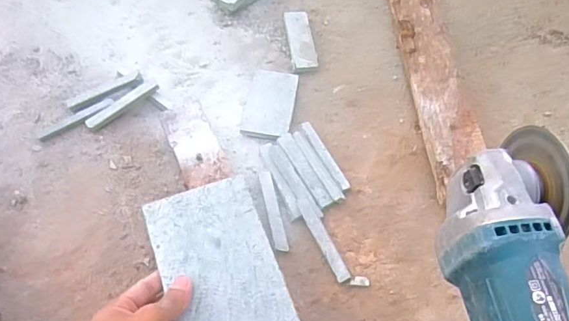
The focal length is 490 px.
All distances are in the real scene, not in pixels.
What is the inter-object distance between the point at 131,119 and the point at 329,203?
0.904 feet

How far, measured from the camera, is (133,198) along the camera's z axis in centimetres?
57.1

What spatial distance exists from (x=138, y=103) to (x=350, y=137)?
27.1 cm

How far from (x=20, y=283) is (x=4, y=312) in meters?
0.031

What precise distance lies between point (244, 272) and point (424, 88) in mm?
329

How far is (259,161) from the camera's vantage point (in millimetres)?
590

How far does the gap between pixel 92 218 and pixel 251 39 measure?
12.69 inches

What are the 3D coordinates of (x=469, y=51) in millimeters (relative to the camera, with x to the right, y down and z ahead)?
(255, -149, 674)

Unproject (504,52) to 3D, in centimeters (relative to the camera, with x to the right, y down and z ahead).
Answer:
(30.3, -14.8, 67.1)

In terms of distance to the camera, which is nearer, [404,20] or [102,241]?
[102,241]

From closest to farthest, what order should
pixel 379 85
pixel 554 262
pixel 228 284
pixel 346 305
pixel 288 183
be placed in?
pixel 554 262 → pixel 228 284 → pixel 346 305 → pixel 288 183 → pixel 379 85

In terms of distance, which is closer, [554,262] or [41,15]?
[554,262]

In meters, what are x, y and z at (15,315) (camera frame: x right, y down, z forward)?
(-0.278, 0.160, 0.511)

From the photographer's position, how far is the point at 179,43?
2.269 feet

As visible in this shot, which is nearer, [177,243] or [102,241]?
[177,243]

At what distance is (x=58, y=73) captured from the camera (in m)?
0.669

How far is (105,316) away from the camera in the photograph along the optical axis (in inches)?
14.90

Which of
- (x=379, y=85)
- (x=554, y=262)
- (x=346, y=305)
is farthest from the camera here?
(x=379, y=85)

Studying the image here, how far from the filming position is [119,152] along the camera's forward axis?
604mm

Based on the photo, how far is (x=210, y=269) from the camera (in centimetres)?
43.7

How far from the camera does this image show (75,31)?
0.707 metres

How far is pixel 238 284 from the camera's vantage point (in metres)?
0.430

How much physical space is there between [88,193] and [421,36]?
0.459 metres
